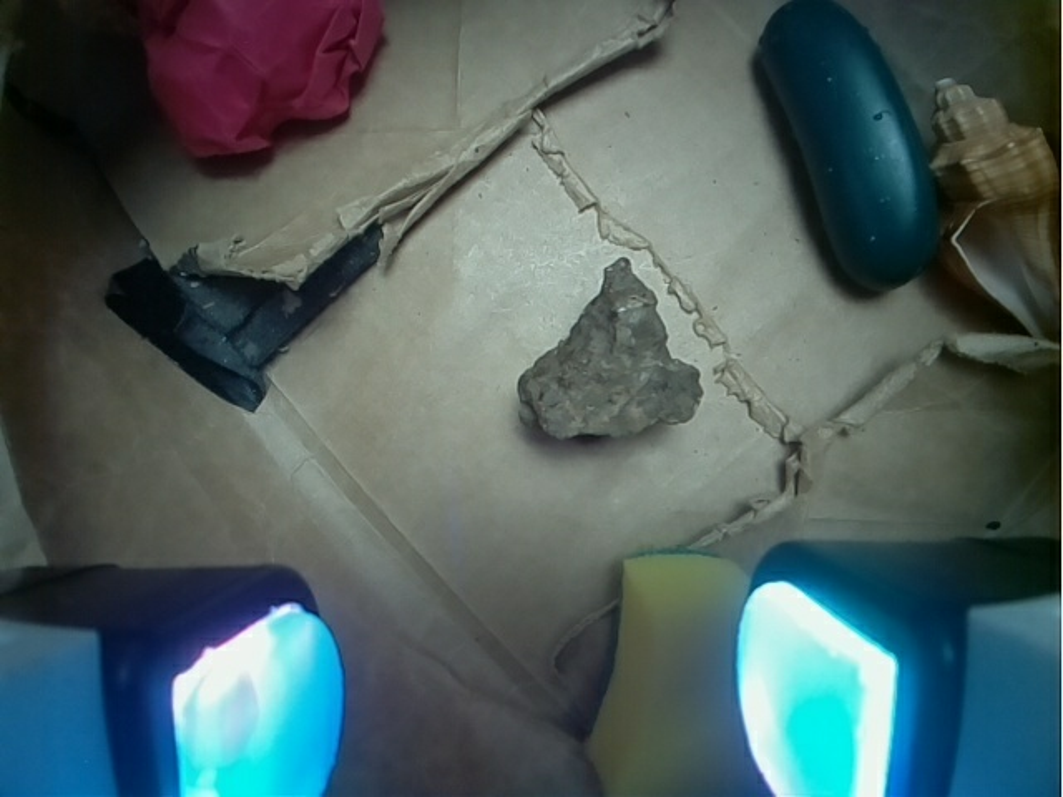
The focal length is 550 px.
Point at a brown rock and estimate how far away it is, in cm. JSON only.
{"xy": [610, 361], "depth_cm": 10.5}
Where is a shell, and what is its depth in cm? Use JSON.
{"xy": [994, 183], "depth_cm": 10.5}
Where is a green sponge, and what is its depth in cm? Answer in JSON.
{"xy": [673, 679], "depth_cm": 9.8}
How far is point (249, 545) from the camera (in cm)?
12.5
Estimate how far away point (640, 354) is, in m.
0.104
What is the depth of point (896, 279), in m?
0.118
